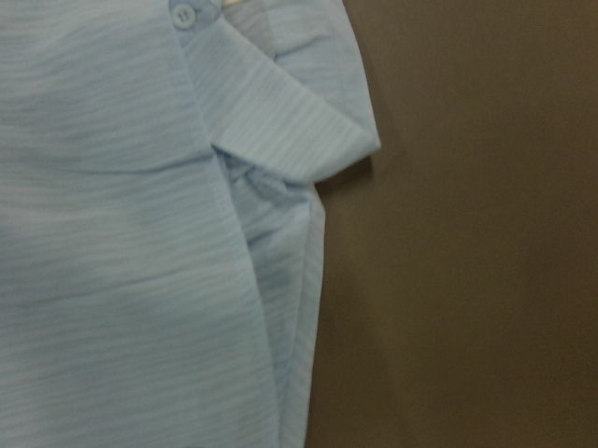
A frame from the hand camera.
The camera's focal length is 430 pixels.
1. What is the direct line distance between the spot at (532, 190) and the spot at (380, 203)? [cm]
~7.8 centimeters
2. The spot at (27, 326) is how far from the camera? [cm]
~18.6 centimeters
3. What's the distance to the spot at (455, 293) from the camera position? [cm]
~20.7 centimeters
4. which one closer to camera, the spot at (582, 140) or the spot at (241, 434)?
the spot at (241, 434)
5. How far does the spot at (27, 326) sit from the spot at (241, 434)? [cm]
~10.3 centimeters
